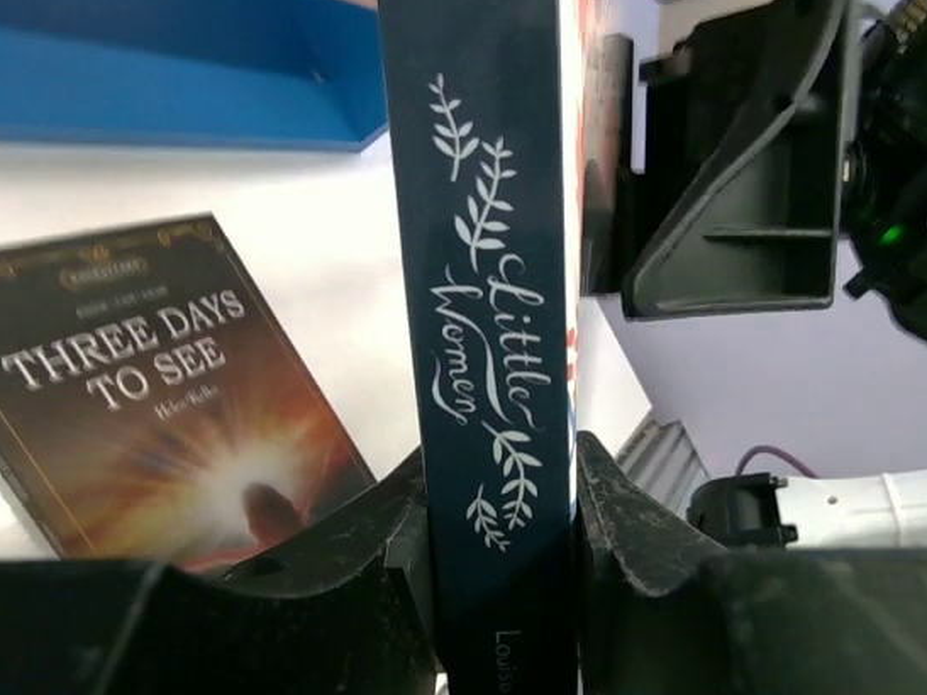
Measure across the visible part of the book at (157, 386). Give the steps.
True size ≈ 14.3 cm
Edge pixels: (5, 480), (272, 316)
Size in the image = √((272 − 5)² + (480 − 316)²) = 313 px
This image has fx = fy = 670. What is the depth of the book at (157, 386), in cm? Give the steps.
Depth = focal length × true size ÷ size in the image = 670 × 14.3 ÷ 313 = 30.6 cm
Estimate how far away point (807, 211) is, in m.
0.21
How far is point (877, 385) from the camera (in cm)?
70.7
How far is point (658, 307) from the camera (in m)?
0.19
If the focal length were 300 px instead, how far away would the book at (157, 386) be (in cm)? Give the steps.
Depth = focal length × true size ÷ size in the image = 300 × 14.3 ÷ 313 = 13.7 cm
